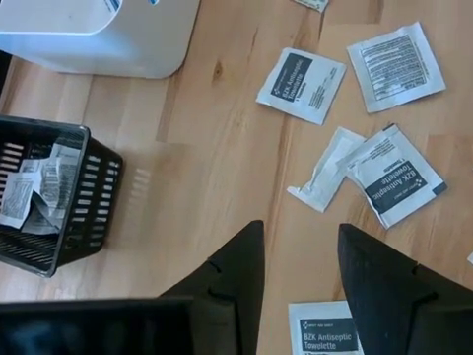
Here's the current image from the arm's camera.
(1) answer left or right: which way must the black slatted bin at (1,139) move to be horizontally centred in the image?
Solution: right
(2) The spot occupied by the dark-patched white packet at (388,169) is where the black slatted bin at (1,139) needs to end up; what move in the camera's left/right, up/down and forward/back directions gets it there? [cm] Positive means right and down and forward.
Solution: 34.0, 3.2, -9.0
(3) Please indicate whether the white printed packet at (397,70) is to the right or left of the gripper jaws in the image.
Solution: right
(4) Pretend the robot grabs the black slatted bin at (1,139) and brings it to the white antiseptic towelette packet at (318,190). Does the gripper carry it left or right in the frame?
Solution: right
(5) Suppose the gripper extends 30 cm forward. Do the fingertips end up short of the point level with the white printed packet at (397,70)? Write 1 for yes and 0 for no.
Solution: 0
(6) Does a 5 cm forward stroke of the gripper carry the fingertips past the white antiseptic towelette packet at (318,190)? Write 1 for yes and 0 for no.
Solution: 0
